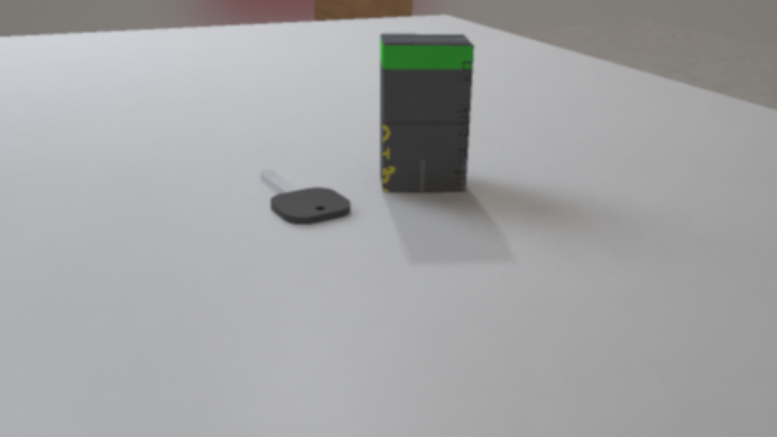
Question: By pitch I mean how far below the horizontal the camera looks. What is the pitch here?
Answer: 23°

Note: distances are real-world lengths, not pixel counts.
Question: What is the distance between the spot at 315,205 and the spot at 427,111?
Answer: 58 mm

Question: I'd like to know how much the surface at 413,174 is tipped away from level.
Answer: 90°

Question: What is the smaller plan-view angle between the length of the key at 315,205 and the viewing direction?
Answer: 32°

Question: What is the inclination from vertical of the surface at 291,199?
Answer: 88°

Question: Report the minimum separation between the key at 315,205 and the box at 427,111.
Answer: 19 mm

